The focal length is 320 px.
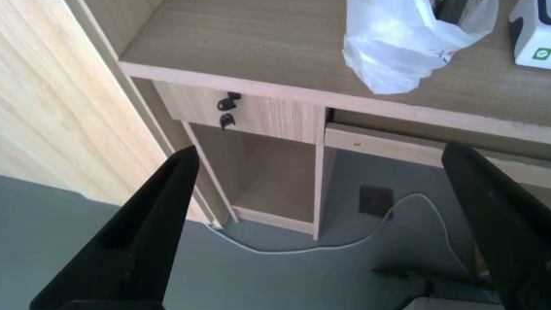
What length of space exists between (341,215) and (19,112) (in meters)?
0.931

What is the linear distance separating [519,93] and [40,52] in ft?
2.339

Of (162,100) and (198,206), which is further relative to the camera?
(198,206)

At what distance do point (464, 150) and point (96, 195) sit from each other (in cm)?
122.8

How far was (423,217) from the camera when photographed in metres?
1.081

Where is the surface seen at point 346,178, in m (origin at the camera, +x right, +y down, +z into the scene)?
(0.266, 0.088, 1.182)

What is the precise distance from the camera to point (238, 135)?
37.27 inches

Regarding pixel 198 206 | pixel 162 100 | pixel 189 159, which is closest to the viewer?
pixel 189 159

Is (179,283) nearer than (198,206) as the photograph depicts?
No

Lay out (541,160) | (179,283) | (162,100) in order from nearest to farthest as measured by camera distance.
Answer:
1. (541,160)
2. (162,100)
3. (179,283)

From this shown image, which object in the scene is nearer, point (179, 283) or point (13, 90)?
point (13, 90)

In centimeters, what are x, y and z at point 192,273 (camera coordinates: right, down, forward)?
(-27.3, 39.3, 104.6)

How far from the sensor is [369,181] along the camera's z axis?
1.171m

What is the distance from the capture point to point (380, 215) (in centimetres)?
109.4

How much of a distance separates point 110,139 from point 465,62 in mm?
704

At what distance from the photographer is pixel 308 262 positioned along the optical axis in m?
1.032

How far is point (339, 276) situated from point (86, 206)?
974 mm

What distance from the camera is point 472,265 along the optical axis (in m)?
0.978

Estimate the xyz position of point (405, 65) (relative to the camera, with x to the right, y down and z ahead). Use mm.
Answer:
(158, -109, 384)

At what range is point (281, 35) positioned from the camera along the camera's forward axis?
1.694 ft

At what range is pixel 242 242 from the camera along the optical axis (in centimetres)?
109.0

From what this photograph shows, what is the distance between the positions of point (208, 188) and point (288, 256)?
36.0 centimetres

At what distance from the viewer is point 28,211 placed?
4.051ft
